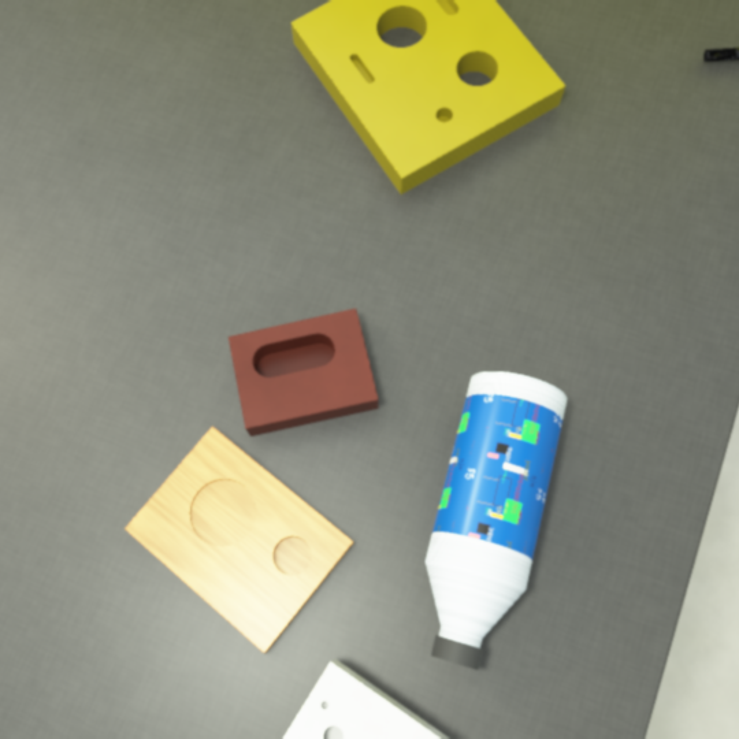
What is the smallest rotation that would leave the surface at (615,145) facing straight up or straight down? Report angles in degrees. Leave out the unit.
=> 0
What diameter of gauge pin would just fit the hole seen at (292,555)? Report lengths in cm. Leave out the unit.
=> 2.7
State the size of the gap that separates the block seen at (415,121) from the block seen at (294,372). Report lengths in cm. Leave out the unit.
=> 10.9
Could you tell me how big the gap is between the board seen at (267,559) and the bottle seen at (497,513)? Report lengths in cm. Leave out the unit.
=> 5.2
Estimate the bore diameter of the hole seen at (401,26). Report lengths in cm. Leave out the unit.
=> 4.0
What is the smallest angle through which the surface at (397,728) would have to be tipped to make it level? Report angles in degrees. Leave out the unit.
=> 0
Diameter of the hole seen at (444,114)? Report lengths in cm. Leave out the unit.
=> 1.3
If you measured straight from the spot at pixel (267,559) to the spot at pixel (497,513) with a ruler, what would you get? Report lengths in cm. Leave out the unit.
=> 16.0
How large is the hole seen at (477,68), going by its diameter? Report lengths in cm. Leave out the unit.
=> 3.2
